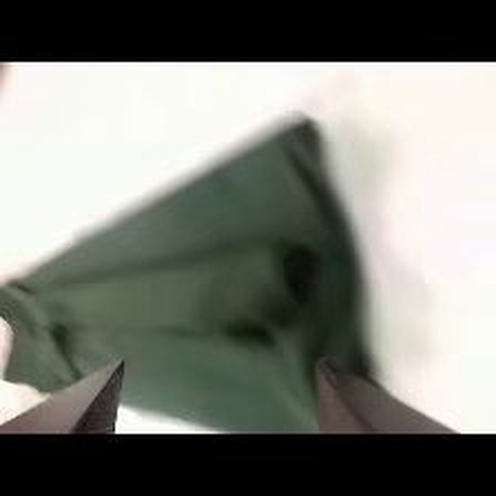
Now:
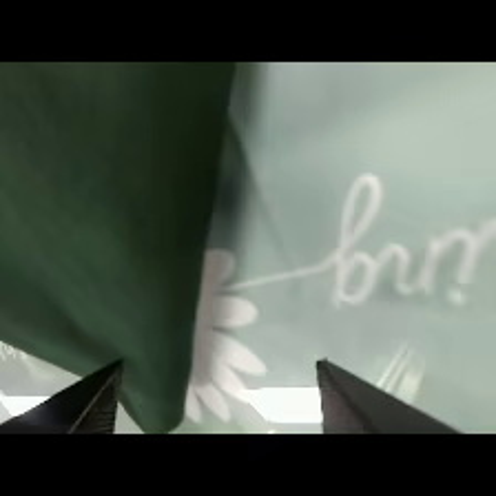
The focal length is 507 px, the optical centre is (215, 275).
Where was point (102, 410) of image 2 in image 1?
on the gripper
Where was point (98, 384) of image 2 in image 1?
on the gripper
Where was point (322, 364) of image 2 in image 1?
on the gripper
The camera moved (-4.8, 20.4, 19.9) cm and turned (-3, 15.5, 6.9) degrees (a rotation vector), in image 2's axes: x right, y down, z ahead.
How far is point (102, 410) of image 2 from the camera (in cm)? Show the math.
In image 1: it moves with the camera, so can't triangulate
Estimated depth ≈ 17.0 cm
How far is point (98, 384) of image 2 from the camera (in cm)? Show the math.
In image 1: it moves with the camera, so can't triangulate
Estimated depth ≈ 16.7 cm
